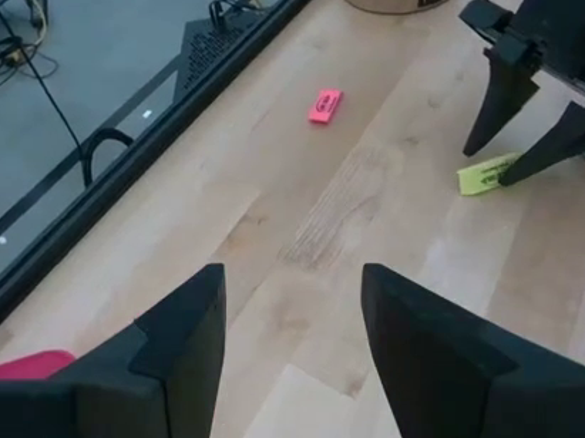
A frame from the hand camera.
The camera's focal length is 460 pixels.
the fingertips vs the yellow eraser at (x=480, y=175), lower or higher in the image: lower
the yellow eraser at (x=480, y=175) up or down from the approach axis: down
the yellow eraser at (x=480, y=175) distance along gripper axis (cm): 23.7
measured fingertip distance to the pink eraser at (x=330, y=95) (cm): 35.8
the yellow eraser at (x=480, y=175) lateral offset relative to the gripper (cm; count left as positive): -16.0
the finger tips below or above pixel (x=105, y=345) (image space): above
